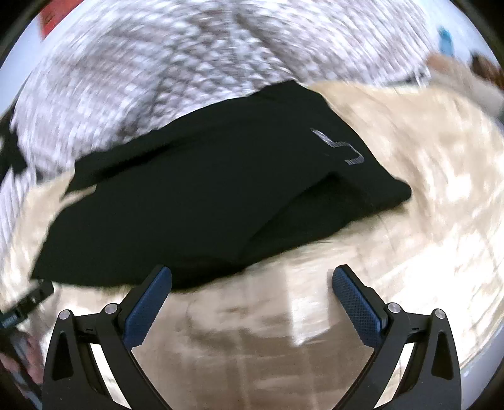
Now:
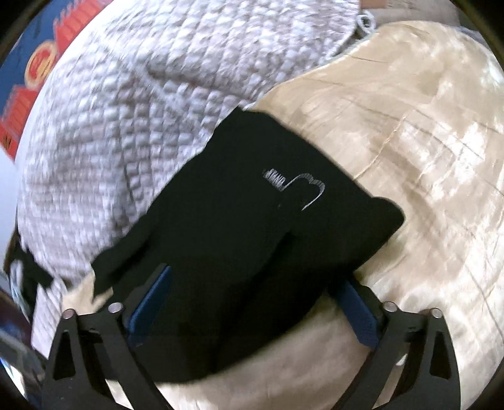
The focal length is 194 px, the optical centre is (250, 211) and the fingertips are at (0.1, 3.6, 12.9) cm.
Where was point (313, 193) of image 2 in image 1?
[353, 155]
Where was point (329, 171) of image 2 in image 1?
[364, 149]
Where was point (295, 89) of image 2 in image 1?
[346, 90]
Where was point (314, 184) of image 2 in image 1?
[355, 152]
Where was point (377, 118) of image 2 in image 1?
[403, 137]
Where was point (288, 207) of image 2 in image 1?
[333, 155]
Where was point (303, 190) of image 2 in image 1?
[347, 152]
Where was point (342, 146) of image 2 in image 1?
[374, 142]
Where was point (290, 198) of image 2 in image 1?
[335, 152]
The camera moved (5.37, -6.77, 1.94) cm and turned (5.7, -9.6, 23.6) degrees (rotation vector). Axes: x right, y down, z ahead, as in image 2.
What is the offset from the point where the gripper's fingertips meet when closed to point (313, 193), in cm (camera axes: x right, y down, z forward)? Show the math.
In image 1: (353, 155)
Lens distortion: too large to triangulate
Depth ≈ 13.5 cm
Right of the camera ≈ 4.6 cm
Down from the camera ≈ -1.3 cm
From the fingertips = (right, down, depth) − fingertips = (4.6, -1.3, 13.5) − (0.1, 3.6, 12.9) = (4.5, -4.9, 0.6) cm
Is that point where the fingertips would close? no
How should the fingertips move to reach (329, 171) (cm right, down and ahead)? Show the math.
In image 1: (364, 149)
Lens distortion: too large to triangulate
Depth ≈ 14.0 cm
Right of the camera ≈ 6.1 cm
Down from the camera ≈ -3.1 cm
From the fingertips = (right, down, depth) − fingertips = (6.1, -3.1, 14.0) − (0.1, 3.6, 12.9) = (6.0, -6.7, 1.1) cm
Is that point where the fingertips would close? no
